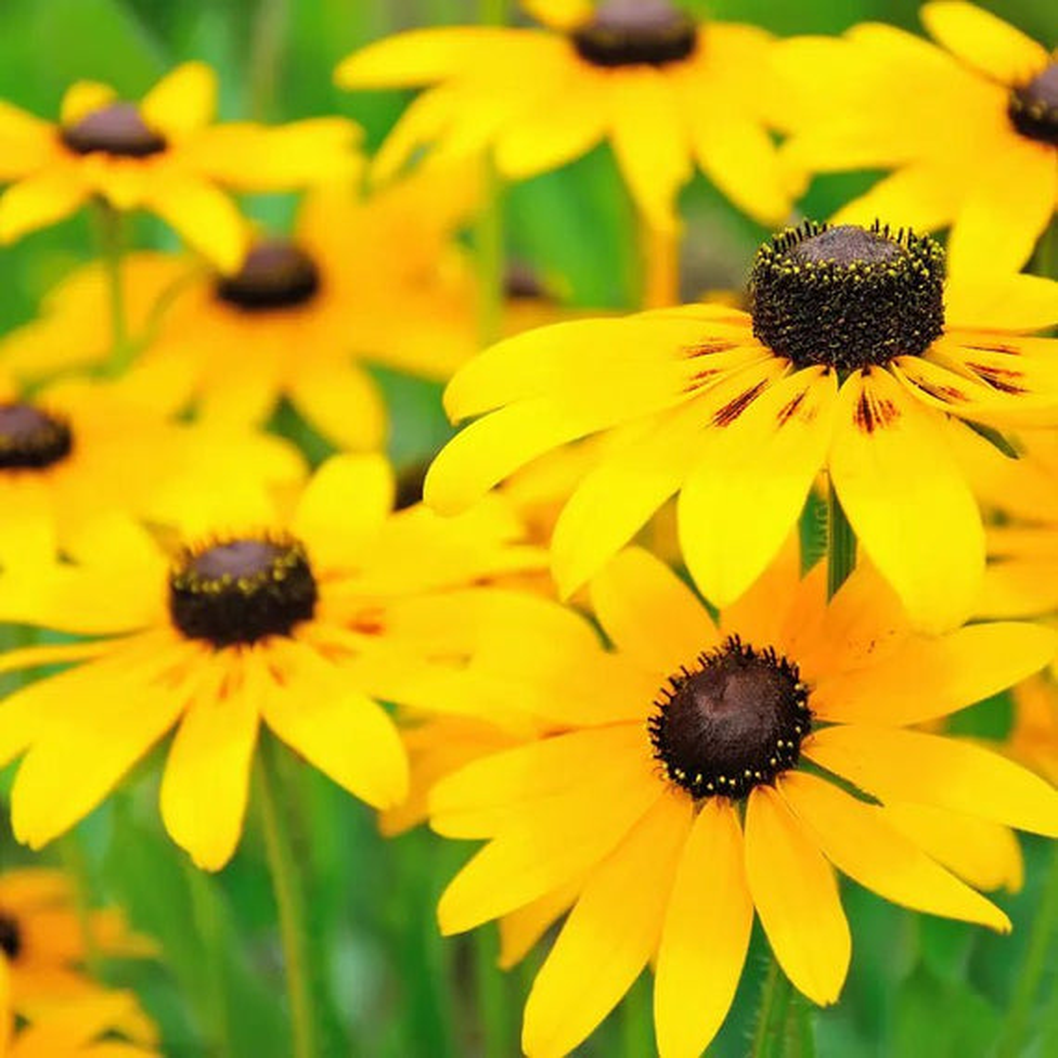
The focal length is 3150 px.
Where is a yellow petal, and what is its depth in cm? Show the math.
Pixel: (908, 500)
Endpoints: (858, 372), (956, 624)
Span in the image = √((956 − 858)² + (624 − 372)²) = 270 px
Actual span ≈ 2.2 cm
Distance = focal length × actual span / span in the image = 3150 × 2.2 / 270 = 25.7 cm
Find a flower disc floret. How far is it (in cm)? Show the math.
Pixel: (847, 296)
Endpoints: (750, 297), (941, 292)
Span in the image = √((941 − 750)² + (297 − 292)²) = 191 px
Actual span ≈ 1.7 cm
Distance = focal length × actual span / span in the image = 3150 × 1.7 / 191 = 28.0 cm
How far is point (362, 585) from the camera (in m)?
0.331
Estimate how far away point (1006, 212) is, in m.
0.323
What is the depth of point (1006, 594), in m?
0.302
